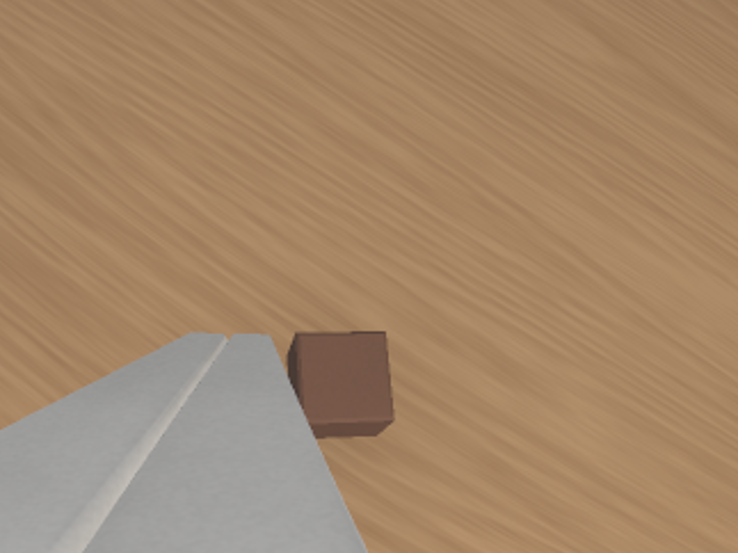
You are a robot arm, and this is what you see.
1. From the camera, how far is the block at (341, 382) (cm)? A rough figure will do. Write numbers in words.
Sixteen centimetres
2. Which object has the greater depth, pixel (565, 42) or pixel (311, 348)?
Pixel (565, 42)
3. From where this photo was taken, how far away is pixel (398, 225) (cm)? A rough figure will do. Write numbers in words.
Twenty centimetres
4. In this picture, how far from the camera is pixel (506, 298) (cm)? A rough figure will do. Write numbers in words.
Twenty centimetres
